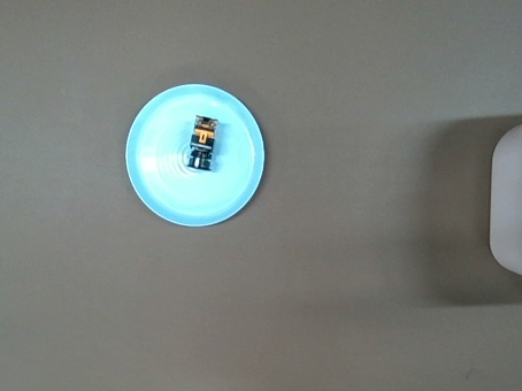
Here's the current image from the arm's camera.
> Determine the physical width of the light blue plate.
18.3 cm
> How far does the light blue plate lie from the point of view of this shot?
61.2 cm
